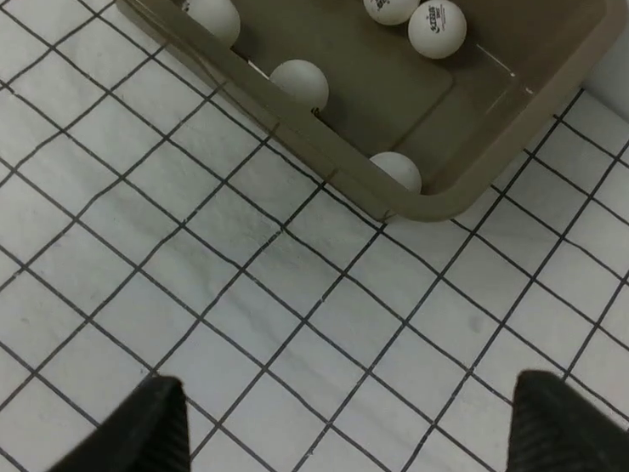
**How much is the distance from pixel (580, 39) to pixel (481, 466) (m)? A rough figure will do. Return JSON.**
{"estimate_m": 0.27}

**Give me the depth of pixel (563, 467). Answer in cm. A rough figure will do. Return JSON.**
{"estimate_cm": 10}

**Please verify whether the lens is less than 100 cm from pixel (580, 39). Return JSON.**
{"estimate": true}

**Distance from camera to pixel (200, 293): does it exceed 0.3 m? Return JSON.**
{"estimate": true}

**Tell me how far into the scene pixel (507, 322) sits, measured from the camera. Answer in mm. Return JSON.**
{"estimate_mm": 489}

